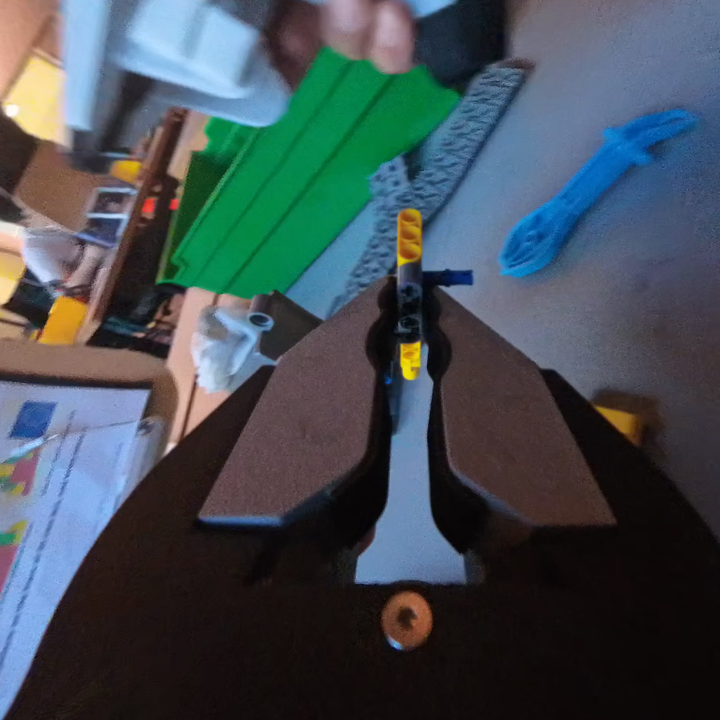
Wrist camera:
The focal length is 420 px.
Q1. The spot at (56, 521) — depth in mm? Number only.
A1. 364

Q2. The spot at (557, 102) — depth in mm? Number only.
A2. 205

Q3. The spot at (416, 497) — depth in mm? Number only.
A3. 217

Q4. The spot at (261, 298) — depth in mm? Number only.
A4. 127

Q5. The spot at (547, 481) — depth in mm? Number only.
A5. 69

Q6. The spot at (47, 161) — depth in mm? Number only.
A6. 1781

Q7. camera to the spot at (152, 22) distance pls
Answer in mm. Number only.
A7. 136

